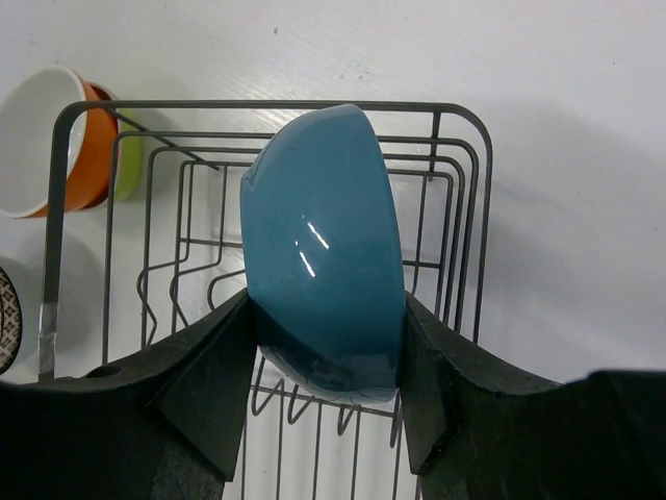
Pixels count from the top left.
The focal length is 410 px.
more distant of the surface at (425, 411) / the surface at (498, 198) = surface at (498, 198)
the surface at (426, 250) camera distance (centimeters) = 29.5
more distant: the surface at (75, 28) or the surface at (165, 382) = surface at (75, 28)
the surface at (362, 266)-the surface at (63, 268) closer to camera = surface at (362, 266)
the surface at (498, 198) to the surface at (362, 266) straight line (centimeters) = 19.9
